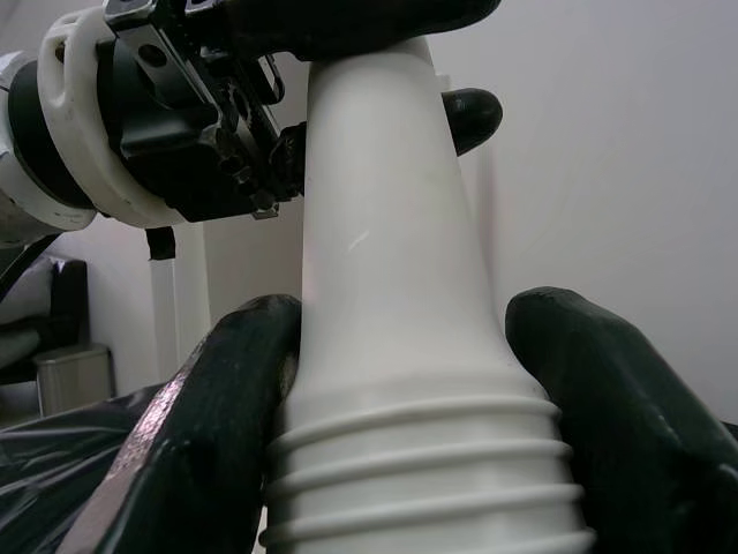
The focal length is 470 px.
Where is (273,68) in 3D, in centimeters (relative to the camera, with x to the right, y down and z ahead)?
(-2.7, -5.8, 13.2)

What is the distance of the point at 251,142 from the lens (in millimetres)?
131

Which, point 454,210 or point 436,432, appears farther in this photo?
point 454,210

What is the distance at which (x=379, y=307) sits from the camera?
7.4cm

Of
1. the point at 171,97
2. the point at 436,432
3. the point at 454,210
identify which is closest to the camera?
the point at 436,432

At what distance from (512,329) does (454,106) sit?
0.072m

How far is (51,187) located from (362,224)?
0.121m

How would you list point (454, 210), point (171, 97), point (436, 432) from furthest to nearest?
point (171, 97) → point (454, 210) → point (436, 432)

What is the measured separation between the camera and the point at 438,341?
2.74 inches

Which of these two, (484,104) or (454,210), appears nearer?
(454,210)

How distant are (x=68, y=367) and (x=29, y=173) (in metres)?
0.784

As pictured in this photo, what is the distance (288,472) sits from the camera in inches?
2.57

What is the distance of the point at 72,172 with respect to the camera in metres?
0.133

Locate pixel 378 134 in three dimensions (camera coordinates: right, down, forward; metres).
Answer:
(0.002, -0.027, 0.093)

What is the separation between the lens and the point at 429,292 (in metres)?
0.076

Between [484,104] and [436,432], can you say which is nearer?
[436,432]

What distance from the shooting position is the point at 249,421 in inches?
2.49

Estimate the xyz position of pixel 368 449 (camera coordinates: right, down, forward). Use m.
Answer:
(0.000, 0.023, 0.060)

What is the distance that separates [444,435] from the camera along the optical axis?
60 millimetres

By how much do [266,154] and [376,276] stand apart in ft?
0.255

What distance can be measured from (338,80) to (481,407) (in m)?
0.079

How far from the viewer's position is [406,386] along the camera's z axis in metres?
0.064

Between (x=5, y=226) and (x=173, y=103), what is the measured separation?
0.093m
